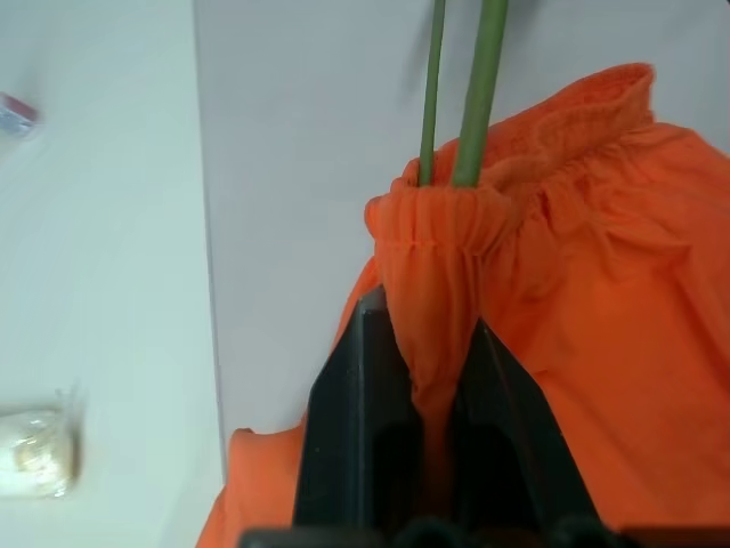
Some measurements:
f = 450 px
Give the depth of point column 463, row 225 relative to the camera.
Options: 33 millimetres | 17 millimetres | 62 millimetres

62 millimetres

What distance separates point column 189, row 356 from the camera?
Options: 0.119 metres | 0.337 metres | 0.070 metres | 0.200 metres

0.337 metres

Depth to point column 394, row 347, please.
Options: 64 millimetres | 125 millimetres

64 millimetres

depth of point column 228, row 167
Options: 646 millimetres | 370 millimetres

370 millimetres

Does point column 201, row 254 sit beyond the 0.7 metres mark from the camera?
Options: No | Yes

No

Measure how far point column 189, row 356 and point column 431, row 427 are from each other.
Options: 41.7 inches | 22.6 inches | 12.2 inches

12.2 inches

